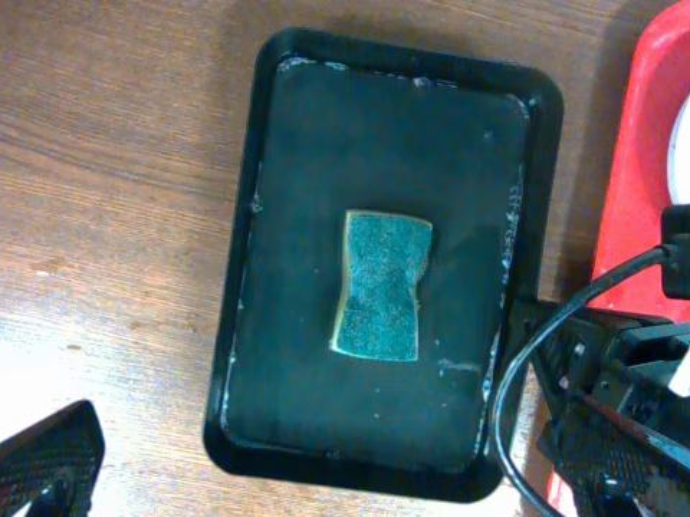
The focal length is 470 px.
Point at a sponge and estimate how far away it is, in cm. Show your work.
Position in the image: (385, 237)
Endpoints: (372, 359), (390, 214)
Apparent span = √((390 − 372)² + (359 − 214)²) = 146 px
Physical span ≈ 9.8 cm
Depth = focal length × physical span / apparent span = 470 × 9.8 / 146 = 31.5 cm
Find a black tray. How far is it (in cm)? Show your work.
Position in the image: (396, 129)
Endpoints: (352, 487), (415, 51)
Apparent span = √((415 − 352)² + (487 − 51)²) = 441 px
Physical span ≈ 29.5 cm
Depth = focal length × physical span / apparent span = 470 × 29.5 / 441 = 31.4 cm
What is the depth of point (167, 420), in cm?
31.9
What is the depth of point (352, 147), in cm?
31.5
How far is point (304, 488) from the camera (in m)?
0.323
